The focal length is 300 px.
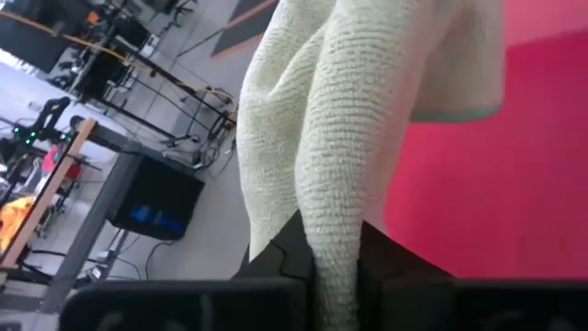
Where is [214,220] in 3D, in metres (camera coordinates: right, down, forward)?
(-0.538, 0.341, 1.952)

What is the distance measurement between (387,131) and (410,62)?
0.080ft

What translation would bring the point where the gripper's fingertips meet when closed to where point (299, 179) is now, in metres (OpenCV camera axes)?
(-0.009, -0.016, -0.021)

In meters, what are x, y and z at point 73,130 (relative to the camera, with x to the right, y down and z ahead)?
(-1.577, -0.271, 2.086)

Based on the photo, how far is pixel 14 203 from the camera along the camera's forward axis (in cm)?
186.3

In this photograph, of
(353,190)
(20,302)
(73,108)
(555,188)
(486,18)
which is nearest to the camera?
(353,190)

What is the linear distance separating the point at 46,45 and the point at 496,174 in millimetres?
2825

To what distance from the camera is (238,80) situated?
2.627 meters

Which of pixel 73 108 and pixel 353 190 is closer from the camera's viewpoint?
pixel 353 190

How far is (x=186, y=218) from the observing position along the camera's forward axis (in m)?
2.157

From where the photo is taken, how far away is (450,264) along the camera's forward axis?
0.166m

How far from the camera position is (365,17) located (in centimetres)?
9.0

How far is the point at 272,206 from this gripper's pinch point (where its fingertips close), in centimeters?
2.4

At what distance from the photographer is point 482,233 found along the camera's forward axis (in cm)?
16.2

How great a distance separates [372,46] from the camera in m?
0.088

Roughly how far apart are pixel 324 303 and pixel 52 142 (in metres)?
2.704

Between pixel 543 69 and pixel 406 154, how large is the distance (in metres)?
0.093

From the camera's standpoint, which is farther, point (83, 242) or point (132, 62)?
point (132, 62)

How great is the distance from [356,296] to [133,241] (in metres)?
2.852

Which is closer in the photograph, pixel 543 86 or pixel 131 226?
pixel 543 86

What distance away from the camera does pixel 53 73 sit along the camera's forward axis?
2.145 meters

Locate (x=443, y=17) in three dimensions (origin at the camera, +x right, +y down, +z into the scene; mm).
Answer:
(56, -58, 113)

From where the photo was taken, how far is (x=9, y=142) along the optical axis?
2.290 meters

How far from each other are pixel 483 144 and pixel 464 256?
0.070 meters

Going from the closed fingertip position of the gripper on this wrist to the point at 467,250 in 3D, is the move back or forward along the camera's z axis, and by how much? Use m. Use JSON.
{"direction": "forward", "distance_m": 0.054}

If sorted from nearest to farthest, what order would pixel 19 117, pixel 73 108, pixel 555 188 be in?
pixel 555 188, pixel 73 108, pixel 19 117

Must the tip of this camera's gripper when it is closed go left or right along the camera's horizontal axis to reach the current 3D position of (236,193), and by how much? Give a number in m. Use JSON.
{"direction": "left", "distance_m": 0.393}
